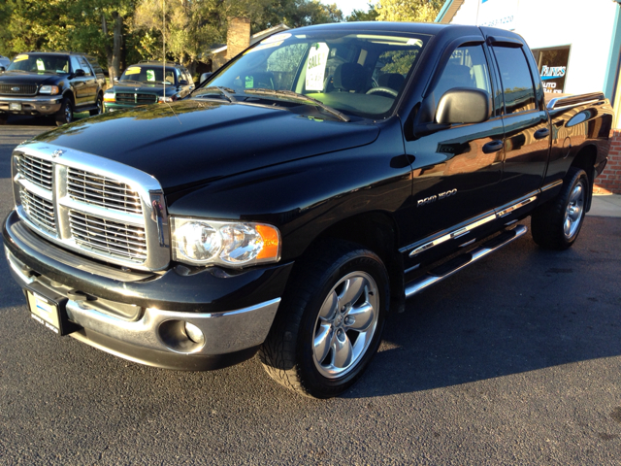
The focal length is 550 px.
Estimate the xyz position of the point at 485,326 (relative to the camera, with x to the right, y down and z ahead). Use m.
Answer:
(1.23, 0.66, 3.86)

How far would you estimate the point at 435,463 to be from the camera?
2.48 metres

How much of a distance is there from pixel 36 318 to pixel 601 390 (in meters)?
3.11

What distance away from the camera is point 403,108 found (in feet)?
10.4

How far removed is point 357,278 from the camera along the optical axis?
2.90 meters

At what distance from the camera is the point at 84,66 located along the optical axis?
15570 mm

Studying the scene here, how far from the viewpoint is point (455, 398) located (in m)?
2.99

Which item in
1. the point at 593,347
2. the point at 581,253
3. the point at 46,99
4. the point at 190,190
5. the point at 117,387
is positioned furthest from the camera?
the point at 46,99

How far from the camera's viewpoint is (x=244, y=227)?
7.66ft

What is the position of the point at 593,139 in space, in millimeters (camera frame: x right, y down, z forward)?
(2869, -950, 5570)

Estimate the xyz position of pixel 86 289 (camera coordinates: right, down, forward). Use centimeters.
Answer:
(-99, 25, 244)

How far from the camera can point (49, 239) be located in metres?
2.76

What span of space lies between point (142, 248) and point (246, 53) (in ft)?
8.01

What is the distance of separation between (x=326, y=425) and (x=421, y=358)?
3.00 feet

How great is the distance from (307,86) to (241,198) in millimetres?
1529

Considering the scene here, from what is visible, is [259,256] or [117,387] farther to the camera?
[117,387]

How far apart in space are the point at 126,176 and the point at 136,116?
34.2 inches

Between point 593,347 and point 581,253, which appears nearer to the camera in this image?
point 593,347

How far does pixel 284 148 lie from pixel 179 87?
1092 centimetres

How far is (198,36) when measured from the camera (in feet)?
98.7

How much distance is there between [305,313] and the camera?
254cm

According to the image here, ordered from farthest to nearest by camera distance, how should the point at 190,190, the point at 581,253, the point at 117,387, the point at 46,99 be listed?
the point at 46,99 > the point at 581,253 > the point at 117,387 > the point at 190,190

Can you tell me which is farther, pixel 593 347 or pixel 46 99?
pixel 46 99
